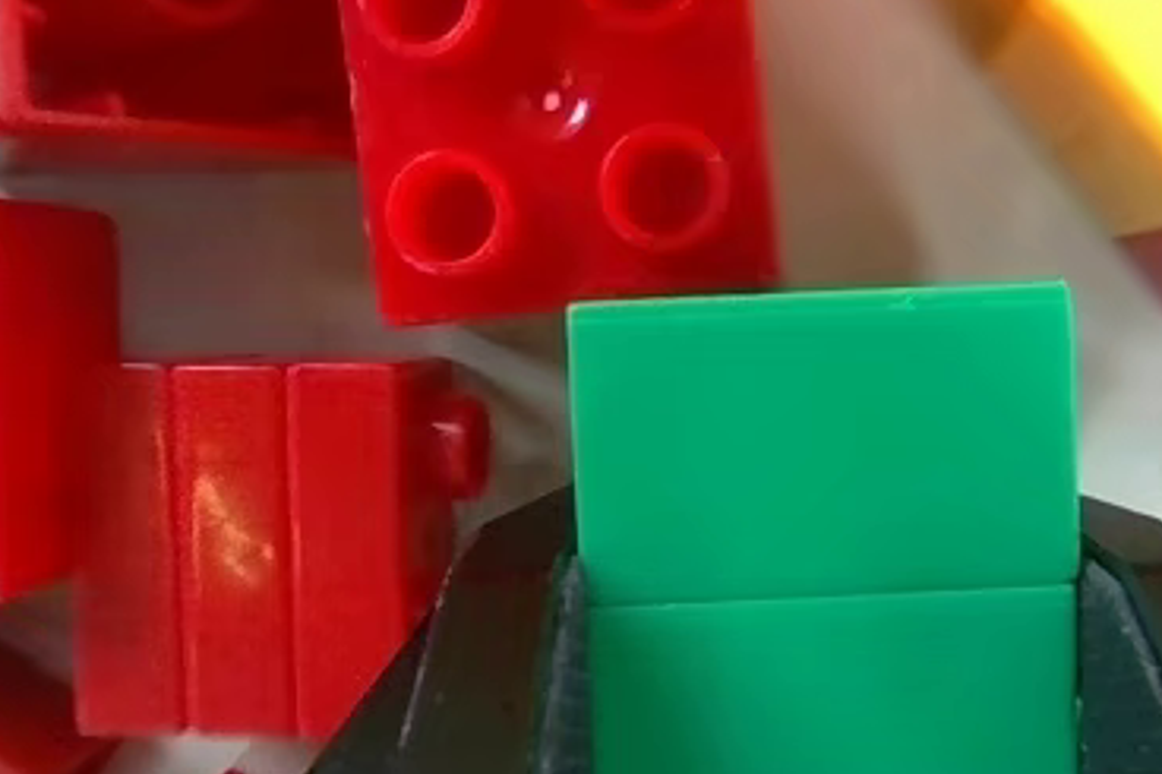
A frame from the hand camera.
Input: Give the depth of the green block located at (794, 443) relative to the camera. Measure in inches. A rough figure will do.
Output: 3 inches
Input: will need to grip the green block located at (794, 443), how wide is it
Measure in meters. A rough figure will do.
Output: 0.02 meters
